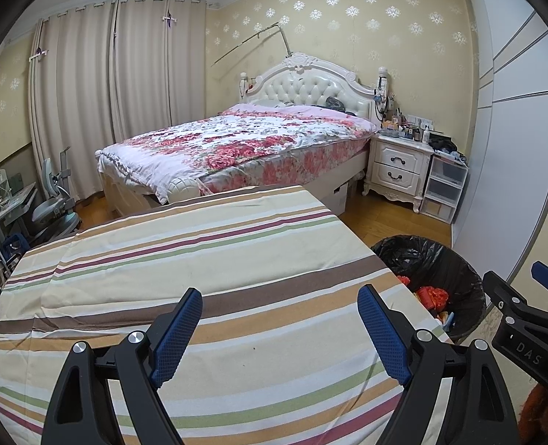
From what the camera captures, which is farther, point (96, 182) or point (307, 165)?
point (96, 182)

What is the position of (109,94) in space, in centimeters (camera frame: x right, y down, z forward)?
(-191.0, -150.1, 175.6)

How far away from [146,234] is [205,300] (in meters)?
0.204

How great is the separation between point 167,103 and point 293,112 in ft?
5.844

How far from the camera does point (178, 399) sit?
0.141m

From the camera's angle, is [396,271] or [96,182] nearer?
[396,271]

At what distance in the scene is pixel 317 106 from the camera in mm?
2039

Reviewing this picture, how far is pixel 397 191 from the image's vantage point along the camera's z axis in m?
1.654

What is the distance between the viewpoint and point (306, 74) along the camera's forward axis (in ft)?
6.701

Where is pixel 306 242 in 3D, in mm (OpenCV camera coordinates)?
(47, 29, 325)

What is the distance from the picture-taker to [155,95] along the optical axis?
2244 millimetres

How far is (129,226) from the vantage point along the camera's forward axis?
38.2 cm

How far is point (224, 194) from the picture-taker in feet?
1.565

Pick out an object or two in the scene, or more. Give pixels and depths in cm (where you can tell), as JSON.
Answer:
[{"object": "bin", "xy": [458, 274], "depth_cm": 36.3}, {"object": "striped cloth", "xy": [203, 259], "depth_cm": 30.3}, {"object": "chair", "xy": [53, 204]}]

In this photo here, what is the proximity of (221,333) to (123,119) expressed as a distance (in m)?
2.880

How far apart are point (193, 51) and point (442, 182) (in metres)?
3.379

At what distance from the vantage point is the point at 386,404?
0.420 feet

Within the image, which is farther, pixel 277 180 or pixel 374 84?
pixel 374 84
